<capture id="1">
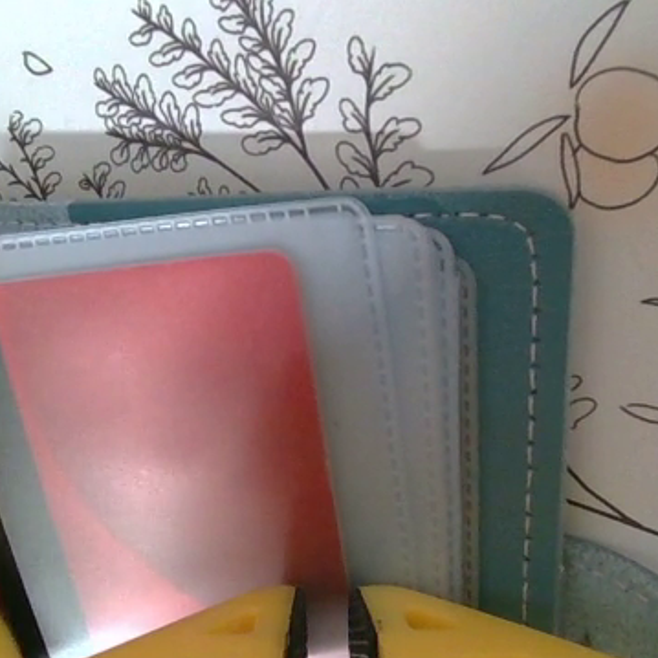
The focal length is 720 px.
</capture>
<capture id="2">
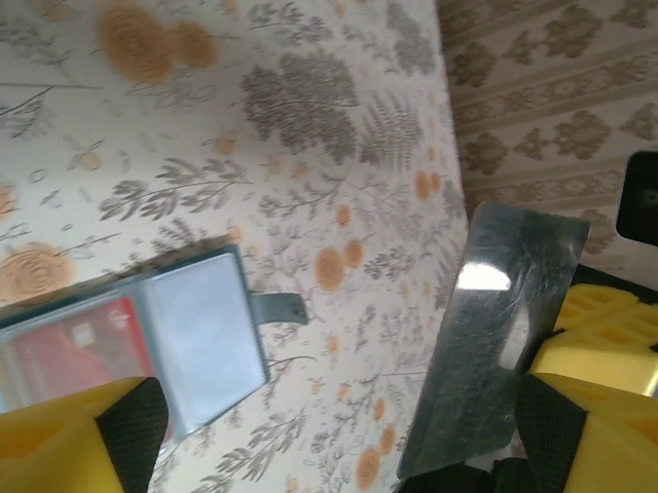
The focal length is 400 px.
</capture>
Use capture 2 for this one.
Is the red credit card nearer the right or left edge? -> left
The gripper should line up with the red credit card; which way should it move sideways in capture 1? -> left
